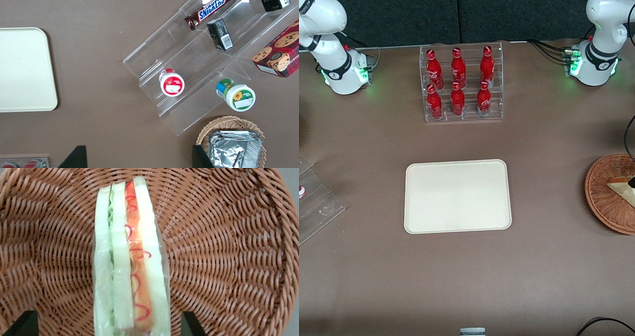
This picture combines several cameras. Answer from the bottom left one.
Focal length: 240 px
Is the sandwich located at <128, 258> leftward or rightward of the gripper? right
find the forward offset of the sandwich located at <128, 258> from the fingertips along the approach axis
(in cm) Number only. 2
